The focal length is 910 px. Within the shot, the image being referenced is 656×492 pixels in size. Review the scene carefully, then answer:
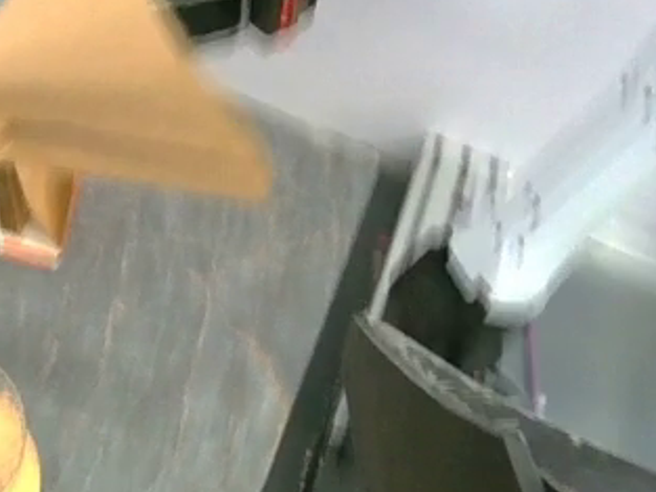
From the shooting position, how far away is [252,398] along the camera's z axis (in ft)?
2.26

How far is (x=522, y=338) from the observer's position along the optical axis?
2.680ft

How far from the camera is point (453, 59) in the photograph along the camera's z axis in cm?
90.9

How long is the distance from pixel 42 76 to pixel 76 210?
1.761 feet

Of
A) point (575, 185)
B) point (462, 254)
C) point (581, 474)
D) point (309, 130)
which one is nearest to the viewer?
point (581, 474)

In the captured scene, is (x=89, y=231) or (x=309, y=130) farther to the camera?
(x=309, y=130)

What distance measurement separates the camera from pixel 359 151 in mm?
909

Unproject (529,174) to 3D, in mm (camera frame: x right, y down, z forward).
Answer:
(125, -47, 625)

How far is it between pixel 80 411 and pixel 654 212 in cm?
61.0

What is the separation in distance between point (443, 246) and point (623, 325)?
288 millimetres

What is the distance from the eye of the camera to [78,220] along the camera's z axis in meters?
0.74

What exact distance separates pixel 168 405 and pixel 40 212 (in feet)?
0.60

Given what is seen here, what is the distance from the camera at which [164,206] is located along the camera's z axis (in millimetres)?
777

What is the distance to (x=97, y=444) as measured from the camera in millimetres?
619

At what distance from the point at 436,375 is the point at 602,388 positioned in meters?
0.73

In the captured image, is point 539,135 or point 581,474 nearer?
point 581,474

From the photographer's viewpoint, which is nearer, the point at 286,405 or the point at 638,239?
the point at 286,405

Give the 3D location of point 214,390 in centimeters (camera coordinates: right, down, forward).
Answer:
(-8.7, 10.9, 68.2)

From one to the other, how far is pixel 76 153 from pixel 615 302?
2.387ft

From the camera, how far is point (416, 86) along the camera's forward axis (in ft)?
3.08

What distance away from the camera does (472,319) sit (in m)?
0.65

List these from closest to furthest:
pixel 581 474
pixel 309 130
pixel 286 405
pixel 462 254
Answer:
pixel 581 474 → pixel 462 254 → pixel 286 405 → pixel 309 130

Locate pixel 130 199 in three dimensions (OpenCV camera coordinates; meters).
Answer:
(-0.171, -0.040, 0.769)
